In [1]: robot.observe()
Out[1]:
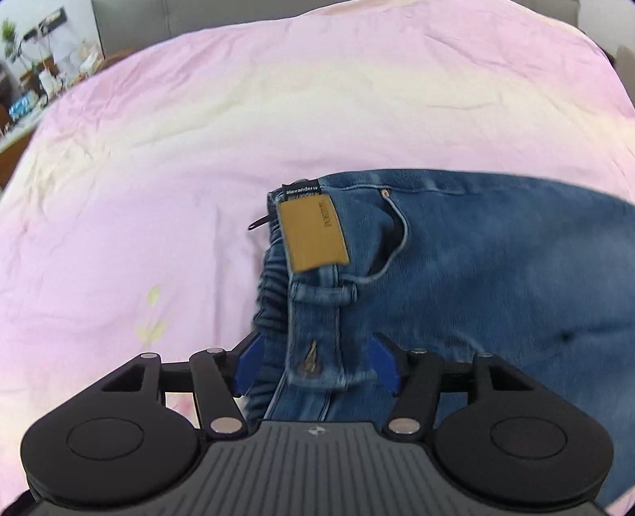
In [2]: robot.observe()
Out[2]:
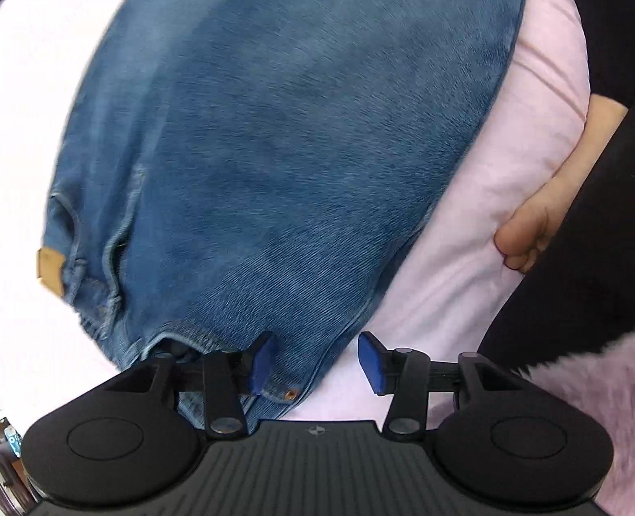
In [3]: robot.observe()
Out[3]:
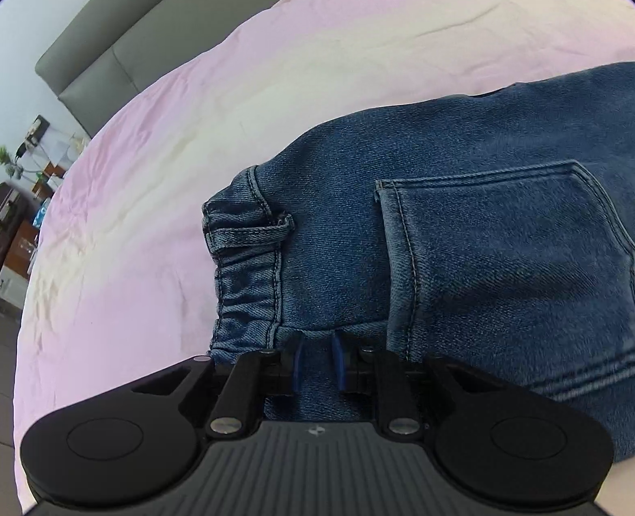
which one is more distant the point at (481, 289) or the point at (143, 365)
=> Of the point at (481, 289) and the point at (143, 365), the more remote from the camera is the point at (143, 365).
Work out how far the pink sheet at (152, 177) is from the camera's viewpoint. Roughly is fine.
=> The distance between the lens and the pink sheet at (152, 177) is 0.33 m.
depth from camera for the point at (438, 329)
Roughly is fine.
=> The point at (438, 329) is at a depth of 0.12 m.
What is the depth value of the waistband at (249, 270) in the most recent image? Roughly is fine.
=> Along the camera's viewing axis, the waistband at (249, 270) in the most recent image is 0.16 m out.
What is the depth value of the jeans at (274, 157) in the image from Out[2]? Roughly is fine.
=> The depth of the jeans at (274, 157) in the image from Out[2] is 0.15 m.
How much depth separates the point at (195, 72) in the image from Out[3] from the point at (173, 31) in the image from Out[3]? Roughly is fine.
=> Along the optical axis, the point at (173, 31) in the image from Out[3] lies beyond the point at (195, 72) in the image from Out[3] by 0.17 m.
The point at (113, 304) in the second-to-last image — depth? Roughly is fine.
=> The point at (113, 304) in the second-to-last image lies at roughly 0.19 m from the camera.
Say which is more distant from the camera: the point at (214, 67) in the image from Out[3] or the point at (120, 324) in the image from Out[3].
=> Given the point at (214, 67) in the image from Out[3] and the point at (120, 324) in the image from Out[3], the farther one from the lens is the point at (214, 67) in the image from Out[3].
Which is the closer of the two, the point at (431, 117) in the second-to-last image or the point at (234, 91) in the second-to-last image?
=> In the comparison between the point at (431, 117) in the second-to-last image and the point at (234, 91) in the second-to-last image, the closer to the camera is the point at (431, 117) in the second-to-last image.
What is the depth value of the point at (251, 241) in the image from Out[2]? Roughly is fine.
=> The z-distance from the camera to the point at (251, 241) in the image from Out[2] is 0.15 m.
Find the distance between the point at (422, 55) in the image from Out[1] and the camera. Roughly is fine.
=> The distance between the lens and the point at (422, 55) in the image from Out[1] is 0.46 m.
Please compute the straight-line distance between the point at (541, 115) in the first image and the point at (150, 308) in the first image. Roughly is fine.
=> As the crow flies, the point at (541, 115) in the first image to the point at (150, 308) in the first image is 0.67 m.
